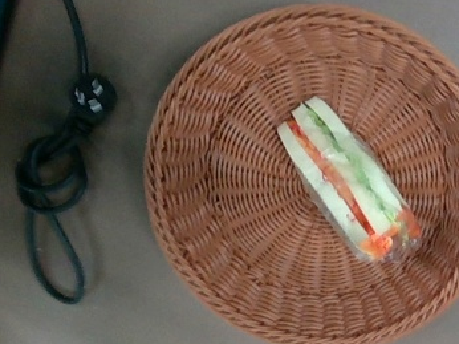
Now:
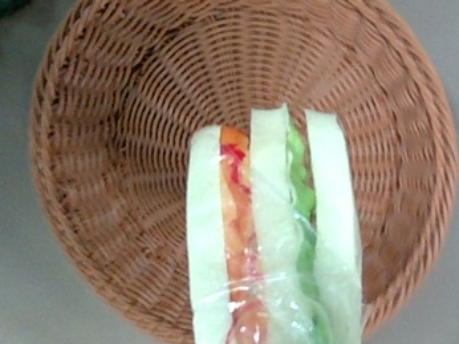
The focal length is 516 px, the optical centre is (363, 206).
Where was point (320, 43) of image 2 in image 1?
[355, 72]
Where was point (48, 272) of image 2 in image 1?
[178, 323]
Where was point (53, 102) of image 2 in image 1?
[162, 180]
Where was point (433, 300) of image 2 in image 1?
out of view
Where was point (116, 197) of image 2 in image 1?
[221, 243]
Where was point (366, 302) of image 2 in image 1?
[451, 270]
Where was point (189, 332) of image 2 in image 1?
[313, 336]
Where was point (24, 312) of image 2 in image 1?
out of view
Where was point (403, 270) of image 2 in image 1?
out of view
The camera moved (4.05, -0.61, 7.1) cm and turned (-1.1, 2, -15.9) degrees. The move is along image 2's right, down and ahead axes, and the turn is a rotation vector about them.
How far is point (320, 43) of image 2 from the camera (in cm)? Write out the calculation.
Same point in image 1: (355, 72)
Lens distortion: small
Without the rotation = (355, 72) rotated by (1.1, -2, 15.9) degrees = (376, 62)
Parallax in x = 376 - 320 = 56 px
Pixels from centre = 376 - 363 = 13 px
Depth = (focal length * move right - pixels from centre * move ahead) / parallax = (516 * 4.05 - 13 * 7.1) / 56 = (2089.8 - 92.3) / 56 = 1997.5 / 56 = 35.7 cm
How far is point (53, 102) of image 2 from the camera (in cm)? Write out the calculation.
Same point in image 1: (162, 180)
Lens distortion: small
Without the rotation = (162, 180) rotated by (1.1, -2, 15.9) degrees = (157, 112)
Parallax in x = 157 - 53 = 104 px
Pixels from centre = 157 - 363 = -206 px
Depth = (focal length * move right - pixels from centre * move ahead) / parallax = (516 * 4.05 - (-206) * 7.1) / 104 = (2089.8 - (-1462.6)) / 104 = 3552.4 / 104 = 34.2 cm
